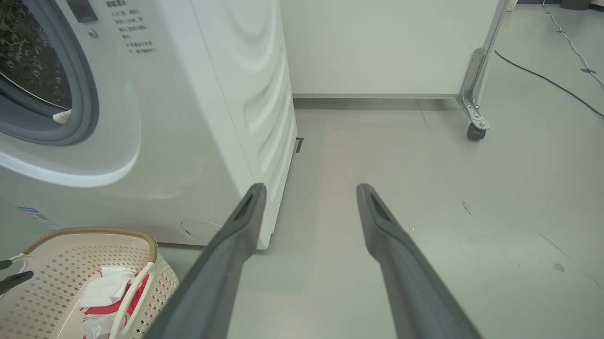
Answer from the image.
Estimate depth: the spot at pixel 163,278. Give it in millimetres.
397 mm

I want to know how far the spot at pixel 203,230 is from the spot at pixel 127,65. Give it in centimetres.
31.6 cm

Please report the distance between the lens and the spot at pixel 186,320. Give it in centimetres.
5.5 cm

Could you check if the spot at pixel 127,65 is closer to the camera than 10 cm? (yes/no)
No

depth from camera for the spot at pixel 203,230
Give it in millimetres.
463 mm

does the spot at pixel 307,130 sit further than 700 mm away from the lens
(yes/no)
Yes

